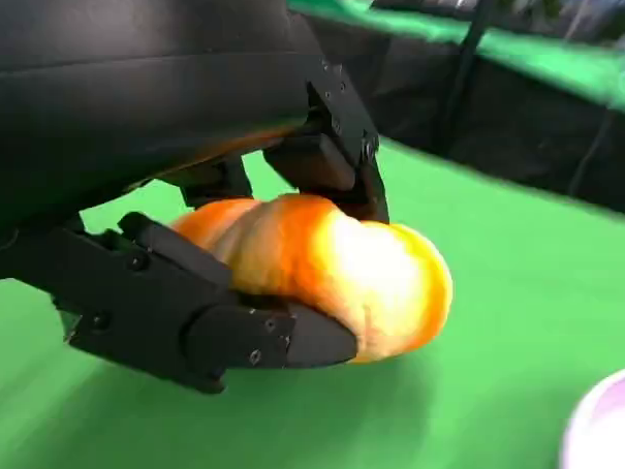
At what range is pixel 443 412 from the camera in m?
0.18

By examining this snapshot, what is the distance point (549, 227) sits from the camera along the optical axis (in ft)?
1.15

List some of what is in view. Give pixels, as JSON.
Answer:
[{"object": "bread", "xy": [342, 273]}]

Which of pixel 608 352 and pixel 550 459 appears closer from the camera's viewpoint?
pixel 550 459

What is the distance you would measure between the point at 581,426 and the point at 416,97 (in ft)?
2.20

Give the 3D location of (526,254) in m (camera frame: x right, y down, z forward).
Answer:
(0.163, 0.015, 0.306)

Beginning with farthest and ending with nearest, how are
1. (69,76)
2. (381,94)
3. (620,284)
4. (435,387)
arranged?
1. (381,94)
2. (620,284)
3. (435,387)
4. (69,76)

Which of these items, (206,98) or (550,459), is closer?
(206,98)

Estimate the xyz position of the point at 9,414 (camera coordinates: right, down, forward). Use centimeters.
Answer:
(-11.0, 6.6, 14.7)

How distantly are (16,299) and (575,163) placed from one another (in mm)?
784

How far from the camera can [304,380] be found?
0.591 ft

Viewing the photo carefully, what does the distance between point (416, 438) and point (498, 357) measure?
0.07m

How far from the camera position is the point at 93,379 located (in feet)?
0.54

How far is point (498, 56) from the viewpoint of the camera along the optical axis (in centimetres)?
66.6

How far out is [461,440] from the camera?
0.17 meters

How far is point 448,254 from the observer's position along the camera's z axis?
0.951 feet

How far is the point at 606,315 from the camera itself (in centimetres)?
25.6
